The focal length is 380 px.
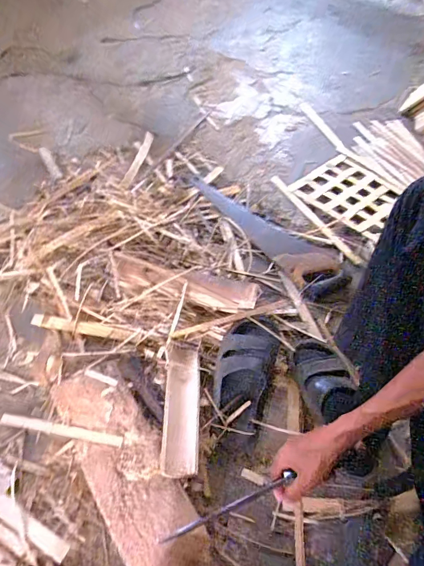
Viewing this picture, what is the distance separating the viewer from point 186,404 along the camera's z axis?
0.666 metres

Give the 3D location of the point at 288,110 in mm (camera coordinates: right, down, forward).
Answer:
(238, -530, 1184)

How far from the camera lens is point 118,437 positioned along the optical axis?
0.621 meters

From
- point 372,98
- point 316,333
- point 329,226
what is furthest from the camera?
point 372,98

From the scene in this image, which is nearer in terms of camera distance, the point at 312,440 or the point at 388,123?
the point at 312,440

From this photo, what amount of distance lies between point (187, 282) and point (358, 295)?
0.359 metres

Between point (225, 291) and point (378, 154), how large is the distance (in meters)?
0.669

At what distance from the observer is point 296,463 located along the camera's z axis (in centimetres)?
50.3

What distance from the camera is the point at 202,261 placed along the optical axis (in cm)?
85.9

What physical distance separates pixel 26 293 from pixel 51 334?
0.374 feet

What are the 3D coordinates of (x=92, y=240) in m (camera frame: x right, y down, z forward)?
(-0.258, -0.090, 0.831)

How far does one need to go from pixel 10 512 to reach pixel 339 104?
132.7 cm

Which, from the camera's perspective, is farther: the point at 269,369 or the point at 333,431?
the point at 269,369

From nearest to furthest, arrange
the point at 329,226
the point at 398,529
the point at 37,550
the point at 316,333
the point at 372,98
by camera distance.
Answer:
the point at 398,529 → the point at 37,550 → the point at 316,333 → the point at 329,226 → the point at 372,98

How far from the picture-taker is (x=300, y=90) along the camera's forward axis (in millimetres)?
1236

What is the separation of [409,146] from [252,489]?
0.992 metres

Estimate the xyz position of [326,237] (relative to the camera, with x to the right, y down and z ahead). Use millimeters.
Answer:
(275, -107, 896)

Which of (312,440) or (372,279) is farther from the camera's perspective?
(372,279)

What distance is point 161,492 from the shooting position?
0.571m

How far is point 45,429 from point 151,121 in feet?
2.930

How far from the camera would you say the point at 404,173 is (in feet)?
3.372

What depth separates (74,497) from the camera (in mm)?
610

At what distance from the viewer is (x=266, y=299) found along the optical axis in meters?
0.799
